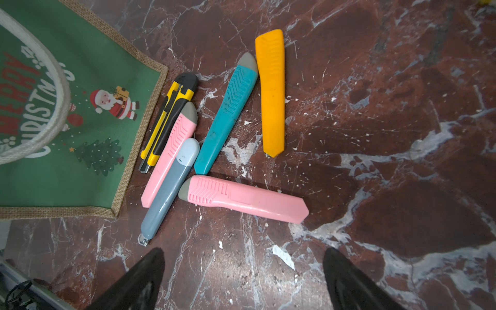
The distance from the camera to the pink art knife is 19.2 cm.
Laterally, the pink art knife lies away from the gripper tips by 0.5 cm to the right.
